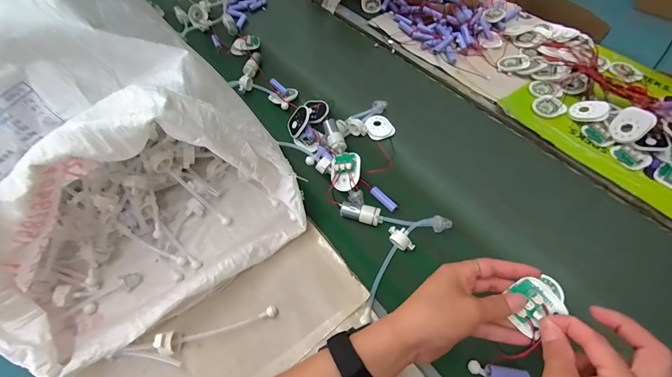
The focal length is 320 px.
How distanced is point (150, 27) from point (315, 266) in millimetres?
396

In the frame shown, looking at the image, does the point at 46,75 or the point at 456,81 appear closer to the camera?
the point at 46,75

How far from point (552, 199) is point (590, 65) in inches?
11.59

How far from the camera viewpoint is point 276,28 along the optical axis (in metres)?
0.843

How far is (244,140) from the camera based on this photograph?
1.321 feet

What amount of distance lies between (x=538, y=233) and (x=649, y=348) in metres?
0.314

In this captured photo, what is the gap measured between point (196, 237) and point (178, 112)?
23.0 centimetres

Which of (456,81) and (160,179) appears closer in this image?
(160,179)

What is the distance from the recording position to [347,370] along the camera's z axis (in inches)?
11.15

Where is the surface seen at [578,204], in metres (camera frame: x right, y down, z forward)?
(0.401, 0.026, 0.527)

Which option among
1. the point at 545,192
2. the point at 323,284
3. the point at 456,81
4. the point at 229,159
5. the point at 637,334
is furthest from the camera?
the point at 456,81

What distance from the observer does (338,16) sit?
0.850 metres

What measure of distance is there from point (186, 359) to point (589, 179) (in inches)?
25.78

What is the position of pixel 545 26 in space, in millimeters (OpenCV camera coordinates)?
(481, -373, 732)

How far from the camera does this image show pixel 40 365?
342 mm

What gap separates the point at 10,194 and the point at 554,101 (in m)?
0.819

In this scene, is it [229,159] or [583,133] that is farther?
[583,133]

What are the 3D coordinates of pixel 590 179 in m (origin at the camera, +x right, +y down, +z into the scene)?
(0.418, -0.014, 0.522)

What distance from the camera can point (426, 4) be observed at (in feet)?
2.455

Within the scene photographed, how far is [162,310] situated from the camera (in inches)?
14.88

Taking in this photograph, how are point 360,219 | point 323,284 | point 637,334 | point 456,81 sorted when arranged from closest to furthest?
point 637,334
point 323,284
point 360,219
point 456,81

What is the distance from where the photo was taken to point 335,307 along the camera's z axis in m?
0.414

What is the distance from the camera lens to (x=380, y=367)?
29.0 cm
